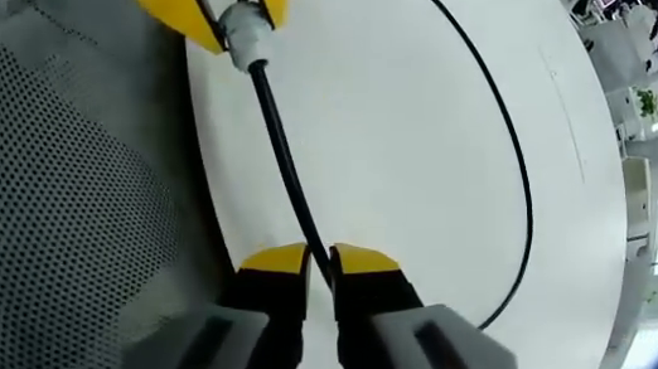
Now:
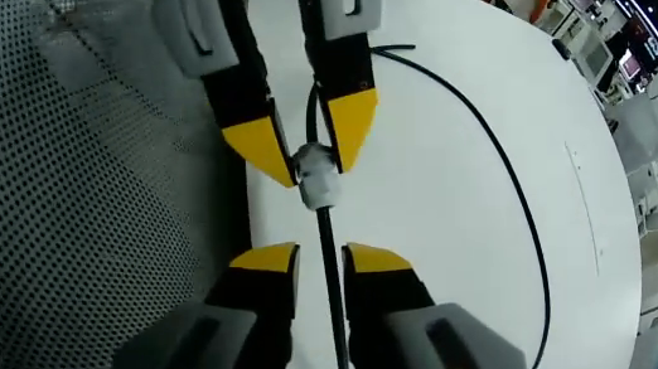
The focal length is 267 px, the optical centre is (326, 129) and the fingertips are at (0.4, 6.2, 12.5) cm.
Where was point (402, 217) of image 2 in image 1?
[366, 112]
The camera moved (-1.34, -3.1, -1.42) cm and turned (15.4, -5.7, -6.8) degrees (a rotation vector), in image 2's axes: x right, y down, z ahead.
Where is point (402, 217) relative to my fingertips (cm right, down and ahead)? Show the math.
Same point in image 1: (366, 112)
Lens distortion: too large to triangulate
Depth ≈ 22.3 cm
Right of the camera ≈ 6.8 cm
Down from the camera ≈ 7.9 cm
Offset = (right, down, depth) - fingertips = (6.8, 7.9, 22.3) - (0.4, 6.2, 12.5) = (6.4, 1.7, 9.8) cm
Is that point where the fingertips would close? no
